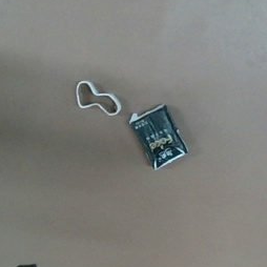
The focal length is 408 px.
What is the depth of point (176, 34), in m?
0.544
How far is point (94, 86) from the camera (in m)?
0.558
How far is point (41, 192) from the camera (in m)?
0.589
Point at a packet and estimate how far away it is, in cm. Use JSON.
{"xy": [158, 137], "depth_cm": 54.1}
